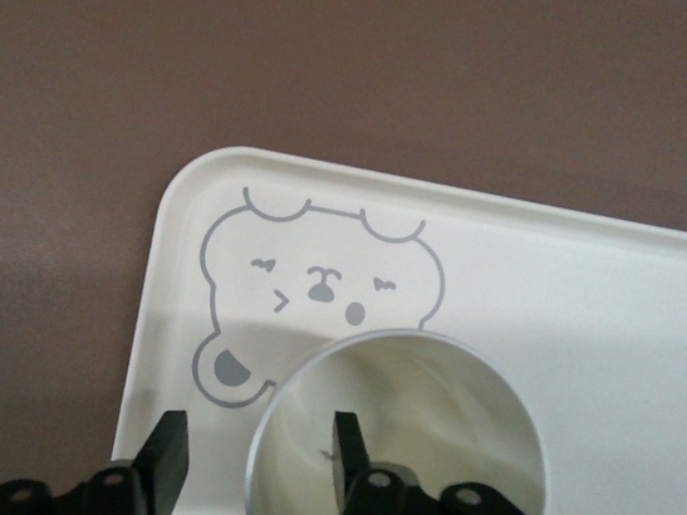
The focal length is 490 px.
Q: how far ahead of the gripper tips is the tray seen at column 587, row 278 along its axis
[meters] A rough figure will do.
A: 0.05 meters
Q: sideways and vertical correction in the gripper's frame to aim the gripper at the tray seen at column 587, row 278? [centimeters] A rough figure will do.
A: 14 centimeters to the right; 5 centimeters up
